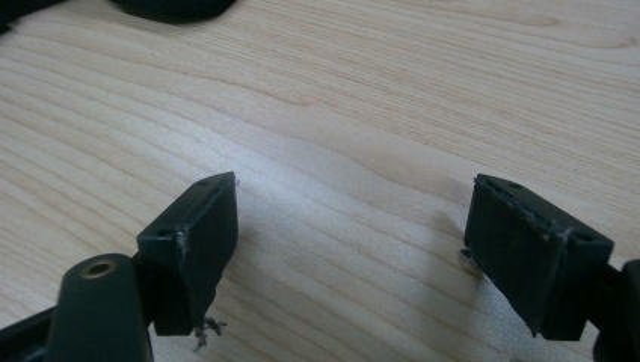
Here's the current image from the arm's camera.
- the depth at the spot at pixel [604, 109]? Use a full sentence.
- The spot at pixel [604, 109] sits 13 cm from the camera.
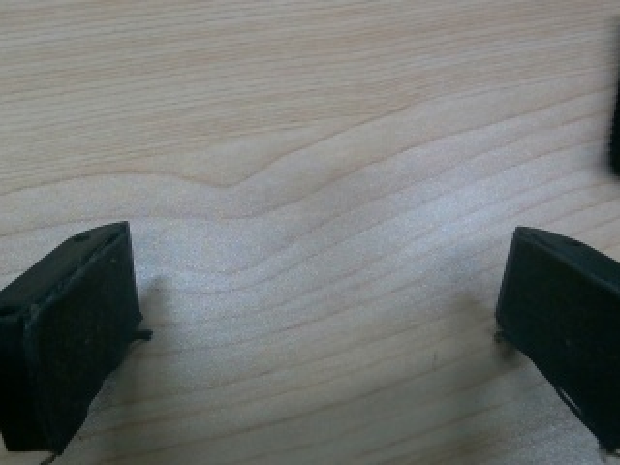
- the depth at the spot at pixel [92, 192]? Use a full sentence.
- The spot at pixel [92, 192] sits 11 cm from the camera.
